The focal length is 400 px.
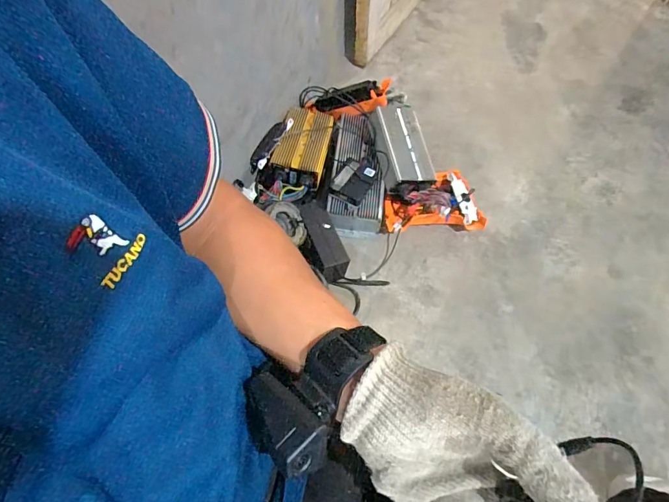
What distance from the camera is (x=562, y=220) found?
1.045 metres

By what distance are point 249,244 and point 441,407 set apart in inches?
7.47

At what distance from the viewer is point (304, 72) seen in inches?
43.50

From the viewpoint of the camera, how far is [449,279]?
0.995 m

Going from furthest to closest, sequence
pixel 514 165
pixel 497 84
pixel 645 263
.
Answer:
pixel 497 84
pixel 514 165
pixel 645 263

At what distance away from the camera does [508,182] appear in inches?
43.81

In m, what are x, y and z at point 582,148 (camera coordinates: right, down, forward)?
(0.714, -0.295, 1.120)

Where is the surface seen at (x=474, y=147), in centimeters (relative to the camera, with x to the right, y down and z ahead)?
(41.7, -30.7, 117.5)

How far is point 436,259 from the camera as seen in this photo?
1013mm

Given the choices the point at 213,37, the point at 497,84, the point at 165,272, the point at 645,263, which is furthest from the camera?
the point at 497,84

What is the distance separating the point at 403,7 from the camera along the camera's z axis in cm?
129.0

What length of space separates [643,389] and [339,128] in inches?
37.61

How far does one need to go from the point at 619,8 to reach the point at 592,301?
3.706 feet

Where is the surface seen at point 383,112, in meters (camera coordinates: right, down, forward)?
(0.129, -0.357, 1.041)

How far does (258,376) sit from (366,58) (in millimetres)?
1212

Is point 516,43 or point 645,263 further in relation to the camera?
point 516,43

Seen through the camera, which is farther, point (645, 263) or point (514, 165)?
point (514, 165)

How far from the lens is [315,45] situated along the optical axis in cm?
110.8

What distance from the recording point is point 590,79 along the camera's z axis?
122.5 cm

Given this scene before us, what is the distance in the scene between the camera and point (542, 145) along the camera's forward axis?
1.147 m

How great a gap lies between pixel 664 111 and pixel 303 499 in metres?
1.491

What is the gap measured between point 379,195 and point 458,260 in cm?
26.2

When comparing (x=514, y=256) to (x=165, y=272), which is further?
(x=514, y=256)
